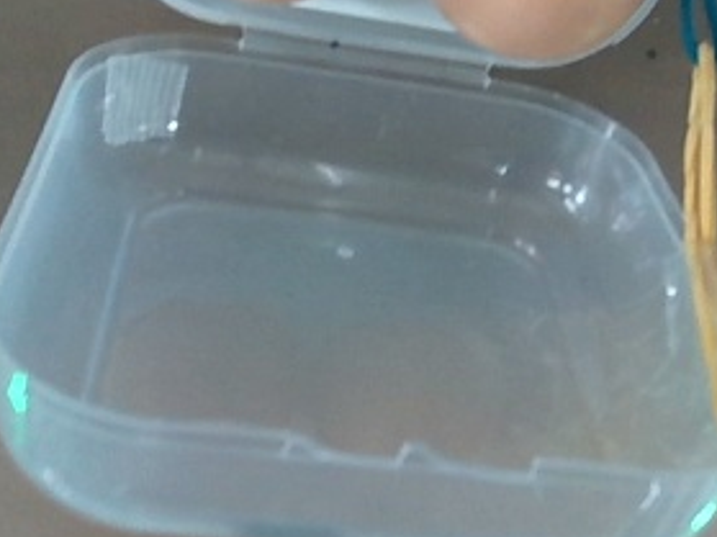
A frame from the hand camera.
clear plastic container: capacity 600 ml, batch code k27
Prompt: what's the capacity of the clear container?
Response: 600 ml

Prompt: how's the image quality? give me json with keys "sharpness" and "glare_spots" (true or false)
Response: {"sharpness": "a bit soft", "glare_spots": true}

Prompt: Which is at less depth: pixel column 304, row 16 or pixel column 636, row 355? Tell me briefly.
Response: Going with pixel column 304, row 16.

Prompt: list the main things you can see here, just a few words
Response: open clear plastic box, yellowish strands, brown surface

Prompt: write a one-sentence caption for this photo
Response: an empty see-through plastic container sits open on a brown surface.

